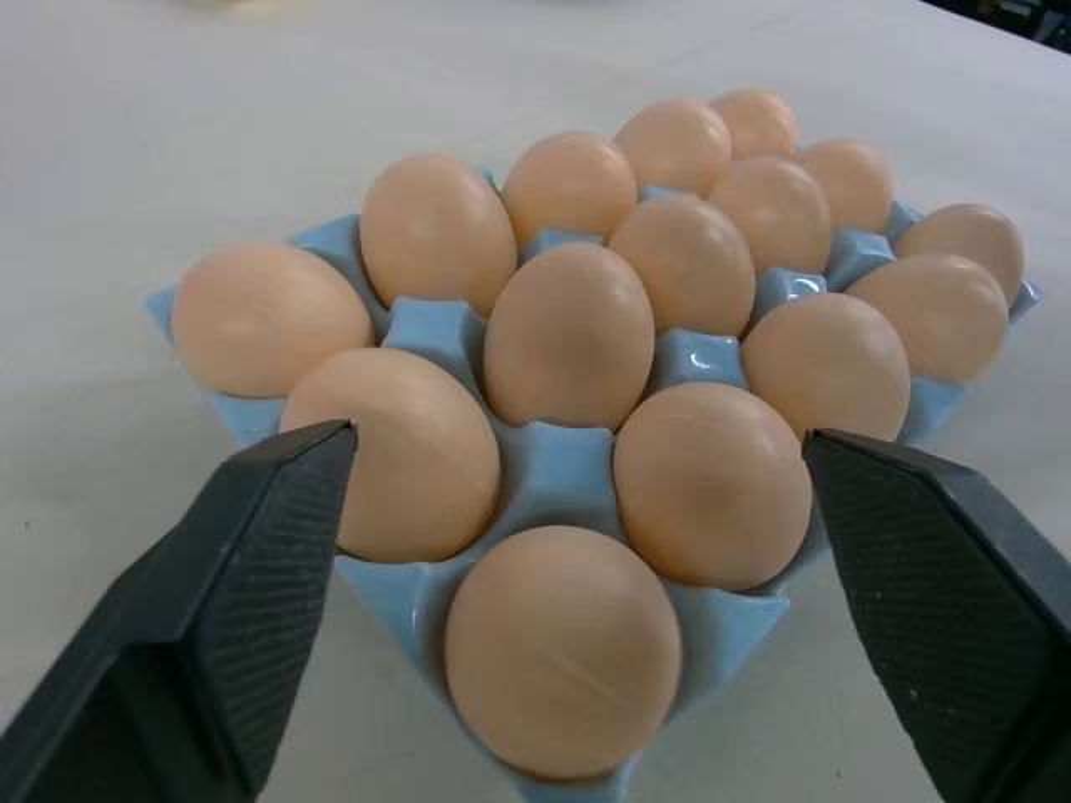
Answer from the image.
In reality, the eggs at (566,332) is 3.6 cm wide.
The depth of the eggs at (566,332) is 13.6 cm.
